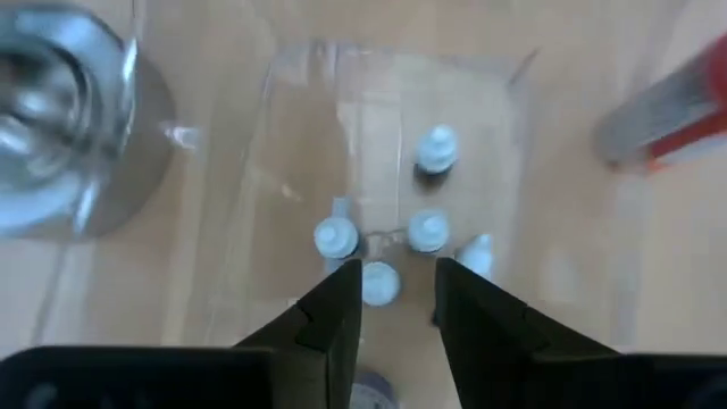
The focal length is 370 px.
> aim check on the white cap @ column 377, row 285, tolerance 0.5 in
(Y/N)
N
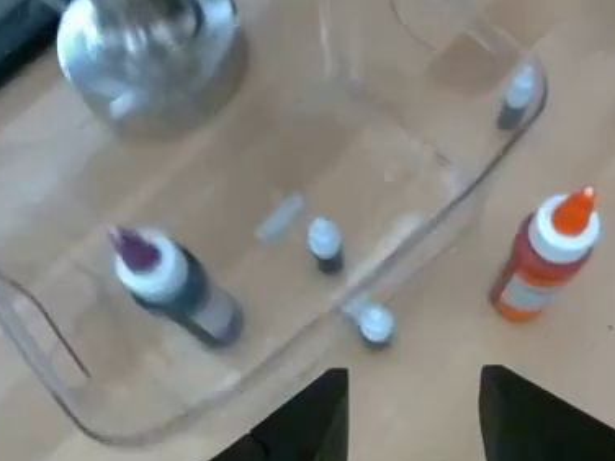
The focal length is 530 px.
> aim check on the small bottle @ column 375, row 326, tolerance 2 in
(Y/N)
N
